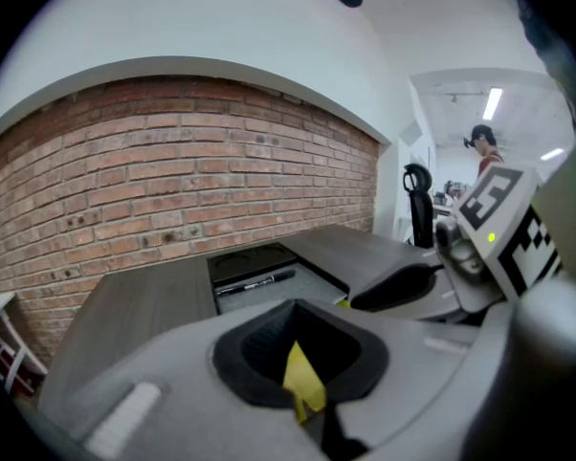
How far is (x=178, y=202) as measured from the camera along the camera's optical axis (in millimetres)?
413

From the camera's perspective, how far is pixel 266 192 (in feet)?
1.94

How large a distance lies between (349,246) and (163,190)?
0.71 metres

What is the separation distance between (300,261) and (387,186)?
1.22 metres

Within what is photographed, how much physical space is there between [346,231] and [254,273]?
596 millimetres

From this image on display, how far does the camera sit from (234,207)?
531 mm

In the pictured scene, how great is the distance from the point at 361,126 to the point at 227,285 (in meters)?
1.09

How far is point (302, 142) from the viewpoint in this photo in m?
0.63

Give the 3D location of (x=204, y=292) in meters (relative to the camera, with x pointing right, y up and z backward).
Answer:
(-0.205, -0.152, -0.309)

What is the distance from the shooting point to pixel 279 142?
0.57 metres

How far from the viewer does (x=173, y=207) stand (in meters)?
0.41

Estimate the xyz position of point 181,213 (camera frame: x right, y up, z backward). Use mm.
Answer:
(-367, 57, -427)

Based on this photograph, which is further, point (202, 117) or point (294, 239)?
point (294, 239)

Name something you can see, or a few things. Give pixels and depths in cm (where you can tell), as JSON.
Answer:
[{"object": "strip light", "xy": [494, 103]}, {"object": "black office chair", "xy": [416, 210], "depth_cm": 71.0}, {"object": "white vaulted ceiling", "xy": [215, 33]}, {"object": "red-brick wall", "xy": [167, 179], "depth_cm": 37.7}]

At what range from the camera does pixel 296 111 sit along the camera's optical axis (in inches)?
22.20

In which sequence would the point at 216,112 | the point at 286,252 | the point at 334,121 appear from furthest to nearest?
the point at 334,121 > the point at 216,112 > the point at 286,252

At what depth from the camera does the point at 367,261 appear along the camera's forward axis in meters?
0.44

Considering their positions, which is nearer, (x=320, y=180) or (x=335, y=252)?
(x=335, y=252)
